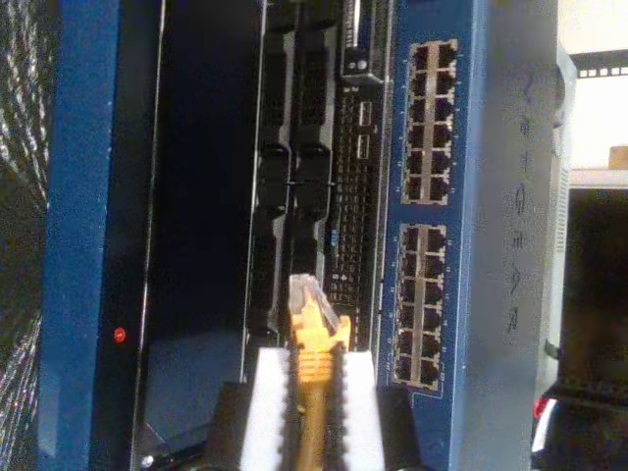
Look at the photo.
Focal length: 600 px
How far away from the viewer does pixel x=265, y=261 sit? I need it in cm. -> 35 centimetres
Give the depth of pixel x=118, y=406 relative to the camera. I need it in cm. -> 43 centimetres
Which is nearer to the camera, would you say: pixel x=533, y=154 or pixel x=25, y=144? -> pixel x=25, y=144
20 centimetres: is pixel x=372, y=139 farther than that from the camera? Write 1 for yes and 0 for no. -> 1
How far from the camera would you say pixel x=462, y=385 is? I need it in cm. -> 32 centimetres
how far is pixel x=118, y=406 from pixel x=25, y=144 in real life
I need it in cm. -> 20 centimetres
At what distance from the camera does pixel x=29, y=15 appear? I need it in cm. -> 33 centimetres
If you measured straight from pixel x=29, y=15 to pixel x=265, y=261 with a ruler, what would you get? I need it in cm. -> 19 centimetres
